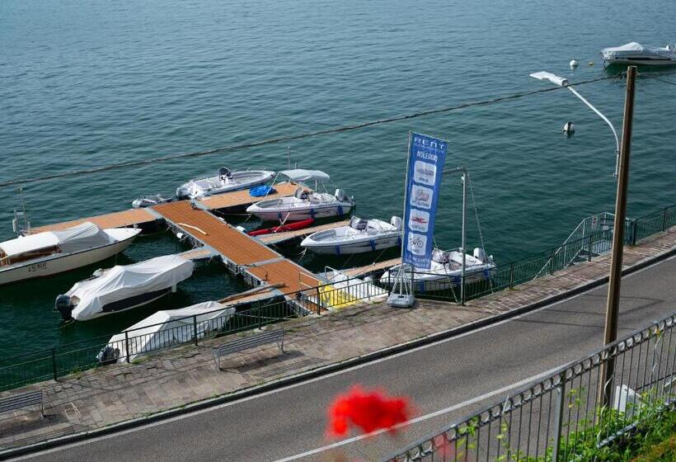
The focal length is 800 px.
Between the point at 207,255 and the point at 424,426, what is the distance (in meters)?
24.0

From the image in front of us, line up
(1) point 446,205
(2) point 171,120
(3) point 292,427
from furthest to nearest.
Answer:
(2) point 171,120 > (1) point 446,205 > (3) point 292,427

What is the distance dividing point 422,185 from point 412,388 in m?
7.18

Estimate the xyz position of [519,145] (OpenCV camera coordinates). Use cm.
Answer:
(1335, -627, 5841)

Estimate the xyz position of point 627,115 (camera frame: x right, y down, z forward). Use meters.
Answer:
(5.65, -2.24, 15.50)

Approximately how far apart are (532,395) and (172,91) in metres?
72.7

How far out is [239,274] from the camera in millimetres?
39219

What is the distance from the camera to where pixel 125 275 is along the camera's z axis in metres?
35.9

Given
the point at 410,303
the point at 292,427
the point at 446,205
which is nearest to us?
the point at 292,427

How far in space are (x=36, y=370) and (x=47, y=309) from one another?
7.66 m

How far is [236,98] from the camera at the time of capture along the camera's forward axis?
76.1 m

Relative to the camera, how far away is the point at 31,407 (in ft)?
66.2

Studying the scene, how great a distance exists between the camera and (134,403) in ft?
66.3

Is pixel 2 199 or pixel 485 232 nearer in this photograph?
pixel 485 232

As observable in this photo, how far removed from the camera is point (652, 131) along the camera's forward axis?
198 feet

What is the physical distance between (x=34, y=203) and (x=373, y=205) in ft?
73.9

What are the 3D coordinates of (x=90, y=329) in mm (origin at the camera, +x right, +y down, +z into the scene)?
(-11002, 4375, 35312)

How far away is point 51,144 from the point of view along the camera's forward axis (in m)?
63.6

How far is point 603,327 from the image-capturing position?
77.0ft

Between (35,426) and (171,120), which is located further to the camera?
(171,120)

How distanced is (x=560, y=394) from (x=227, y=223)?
3595 cm

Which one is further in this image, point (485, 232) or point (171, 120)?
point (171, 120)

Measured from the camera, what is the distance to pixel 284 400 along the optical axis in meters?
20.2
